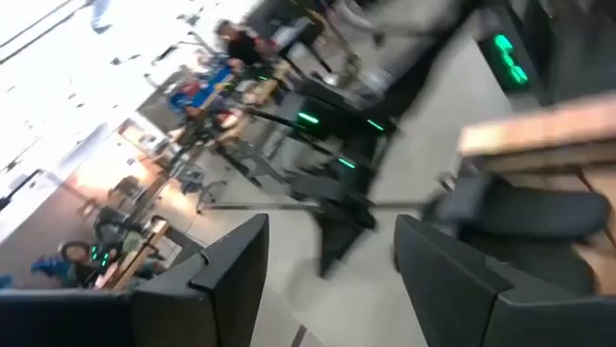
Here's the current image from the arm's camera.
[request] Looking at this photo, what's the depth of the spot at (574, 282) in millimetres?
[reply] 320
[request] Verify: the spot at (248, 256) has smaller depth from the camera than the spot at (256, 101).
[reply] yes
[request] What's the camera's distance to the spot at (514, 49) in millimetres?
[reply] 1758
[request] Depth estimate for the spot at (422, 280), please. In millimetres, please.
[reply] 85
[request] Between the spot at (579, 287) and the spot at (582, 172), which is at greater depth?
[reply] spot at (582, 172)
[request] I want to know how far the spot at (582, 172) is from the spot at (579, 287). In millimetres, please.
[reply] 353
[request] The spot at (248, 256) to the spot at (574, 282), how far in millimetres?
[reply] 389
